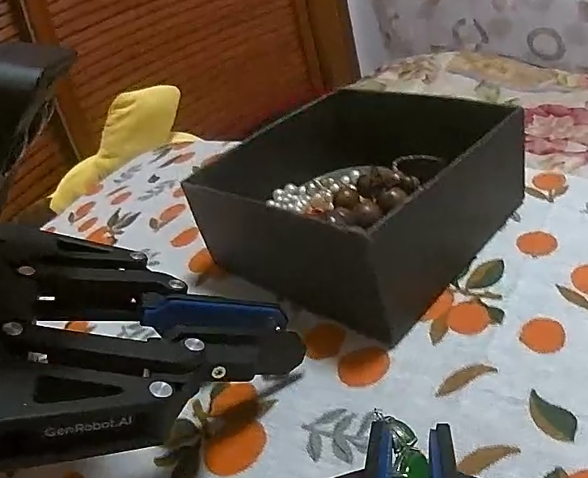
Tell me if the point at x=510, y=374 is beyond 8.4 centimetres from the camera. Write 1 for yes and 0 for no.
1

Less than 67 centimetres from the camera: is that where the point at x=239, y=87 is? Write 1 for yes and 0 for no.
0

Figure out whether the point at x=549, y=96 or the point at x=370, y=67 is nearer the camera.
point at x=549, y=96

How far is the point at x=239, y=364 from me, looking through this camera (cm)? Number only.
17.0

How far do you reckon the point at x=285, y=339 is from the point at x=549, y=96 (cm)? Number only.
115.4

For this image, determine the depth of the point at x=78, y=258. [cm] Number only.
19.3

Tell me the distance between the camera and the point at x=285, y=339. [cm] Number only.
18.9

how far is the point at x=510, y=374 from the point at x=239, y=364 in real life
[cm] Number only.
10.0

